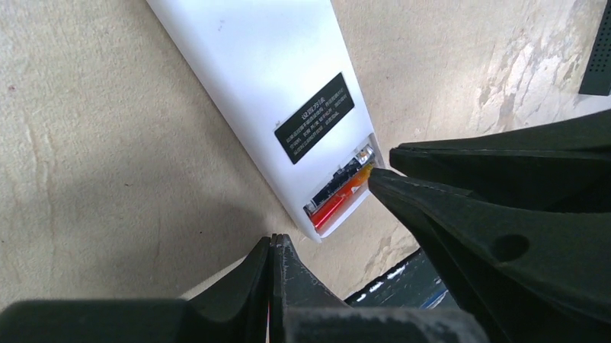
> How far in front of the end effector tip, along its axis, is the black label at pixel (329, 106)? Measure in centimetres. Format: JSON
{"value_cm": 2.8}
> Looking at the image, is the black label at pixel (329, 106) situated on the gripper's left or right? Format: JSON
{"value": "right"}
